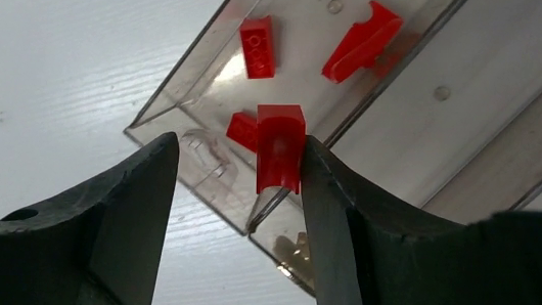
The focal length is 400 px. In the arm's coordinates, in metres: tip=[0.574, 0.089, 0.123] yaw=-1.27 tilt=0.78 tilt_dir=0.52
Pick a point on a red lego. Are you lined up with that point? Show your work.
Red lego: pixel (279, 147)
Spot straight below the gripper: (278, 104)
Offset right in the image ≈ 0.016 m
Offset up in the image ≈ -0.001 m
Image right, in the arm's axes = (cos(yaw), sin(yaw)) = (cos(-1.27), sin(-1.27)) = (0.296, -0.955)
Image up, in the arm's axes = (-sin(yaw), cos(yaw)) = (0.955, 0.296)
Move = offset right × image right + offset up × image up = 0.016 × (0.296, -0.955) + (-0.001) × (0.955, 0.296) = (0.004, -0.016) m
New position = tip + move = (0.574, 0.089) + (0.004, -0.016) = (0.578, 0.073) m
Length of the move = √(0.004² + (-0.016)²) = 0.016 m
Lined up (within 0.02 m)? 0.016 < 0.02, so yes
